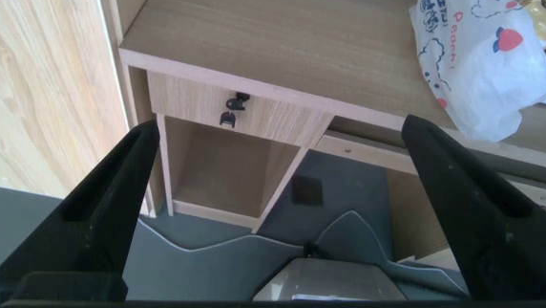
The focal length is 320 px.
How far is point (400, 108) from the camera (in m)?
0.414
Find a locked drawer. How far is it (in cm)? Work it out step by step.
Location: (189, 100)
Endpoints: (150, 91), (322, 132)
Size in pixels = √((322 - 150)² + (132 - 91)²) = 177 px
Real size ≈ 25.5 cm
Depth = focal length · real size / size in pixels = 320 · 25.5 / 177 = 46.1 cm
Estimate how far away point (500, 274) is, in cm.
7.8
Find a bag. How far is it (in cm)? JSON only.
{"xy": [484, 64], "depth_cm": 35.1}
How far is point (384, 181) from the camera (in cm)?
111.2
